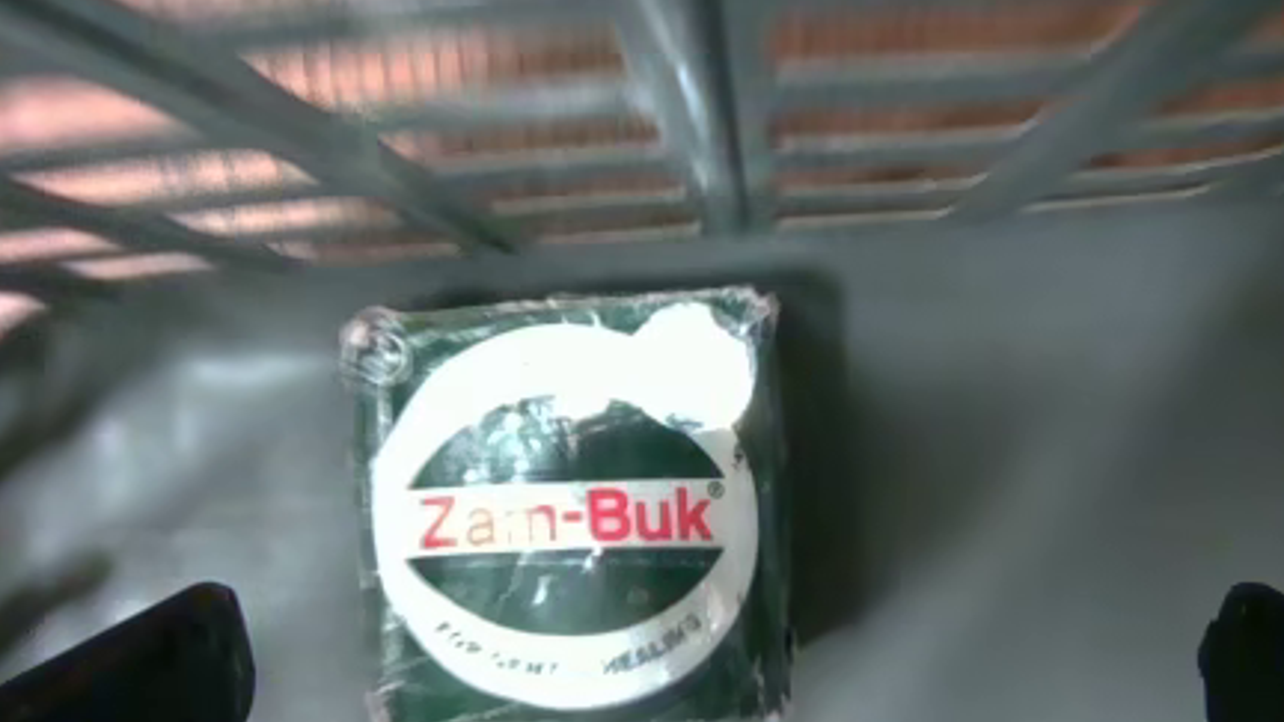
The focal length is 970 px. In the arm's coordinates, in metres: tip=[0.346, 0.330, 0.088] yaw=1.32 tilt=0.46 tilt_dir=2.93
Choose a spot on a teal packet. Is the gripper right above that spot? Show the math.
Teal packet: at (569, 438)
Going straight down, the gripper lands at: (714, 540)
Gap right in the picture ~ -0.021 m
Gap up in the picture ~ 0.014 m
Picture right, in the arm's axes = (cos(yaw), sin(yaw)) = (cos(1.32), sin(1.32)) = (0.248, 0.969)
Picture up, in the arm's axes = (-sin(yaw), cos(yaw)) = (-0.969, 0.248)
Move = gap right * picture right + gap up * picture up = -0.021 * (0.248, 0.969) + 0.014 * (-0.969, 0.248) = (-0.019, -0.017) m
New position = tip + move = (0.346, 0.330) + (-0.019, -0.017) = (0.327, 0.313) m
Length of the move = sqrt((-0.019)**2 + (-0.017)**2) = 0.025 m
Lined up (within 0.02 m)? 0.025 >= 0.02, so no
